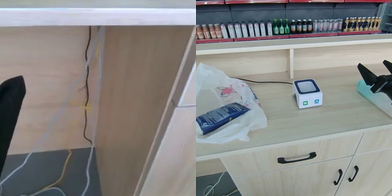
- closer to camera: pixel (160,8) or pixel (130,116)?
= pixel (160,8)
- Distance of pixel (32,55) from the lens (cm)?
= 85.0
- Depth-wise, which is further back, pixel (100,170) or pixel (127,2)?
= pixel (100,170)
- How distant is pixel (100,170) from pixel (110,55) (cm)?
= 55.3
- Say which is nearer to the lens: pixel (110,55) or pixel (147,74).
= pixel (147,74)
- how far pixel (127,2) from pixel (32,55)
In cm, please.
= 65.7
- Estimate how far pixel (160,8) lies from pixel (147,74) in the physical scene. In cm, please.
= 23.5
